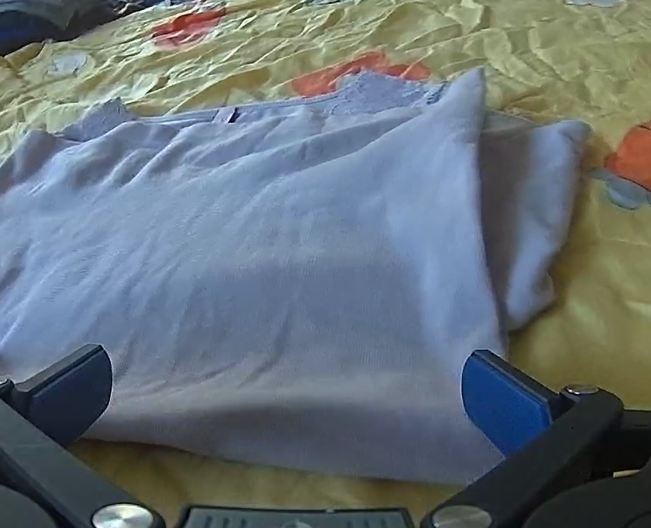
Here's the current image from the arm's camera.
Operator: From the camera, how far is the surface at (239,132)? Answer in a sentence.
Robot: The surface at (239,132) sits about 13.0 inches away.
Operator: What's the depth of the surface at (650,167) in this frame? Tell me briefly.
Robot: 9.5 inches.
Operator: How far from the camera would you say the surface at (115,33) is? Tell me briefly.
Robot: About 26.8 inches.
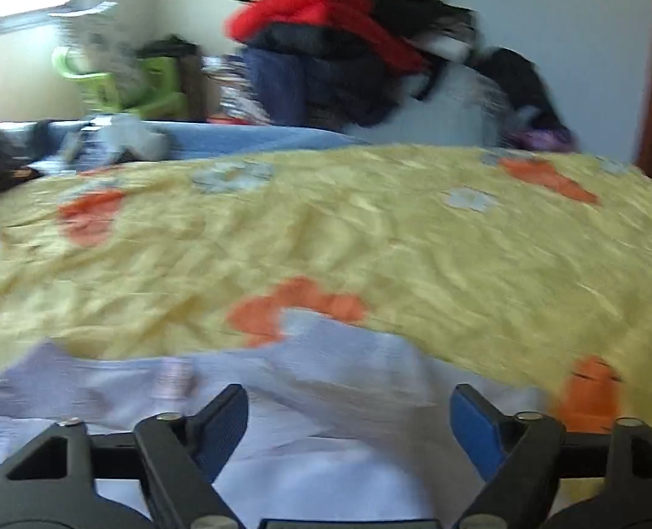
Operator: From the camera, how far is the surface at (81,219)? Answer in a sentence.
Robot: The surface at (81,219) sits about 18.2 inches away.
Operator: What's the depth of the surface at (521,179) in this frame? Tell me briefly.
Robot: 21.7 inches.
Operator: How far from the camera would you say the surface at (331,351) is? Tell me briefly.
Robot: About 10.9 inches.
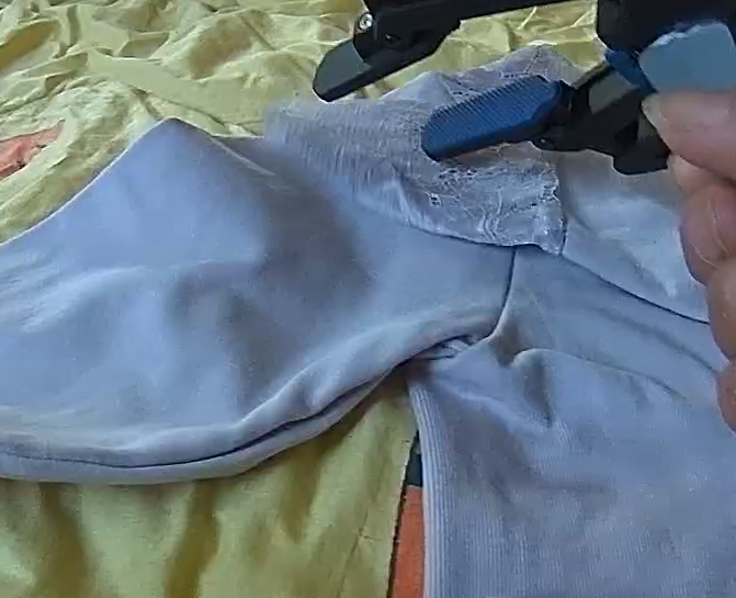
Operator: From the camera, how far is the surface at (647,339)? Answer in a sentence.
Robot: The surface at (647,339) sits about 8.8 inches away.
Operator: What's the depth of the surface at (60,282) in this frame? Tell me briefly.
Robot: 8.9 inches.
Operator: How far from the camera would you say the surface at (269,351) is? Tell me briefly.
Robot: About 8.2 inches.
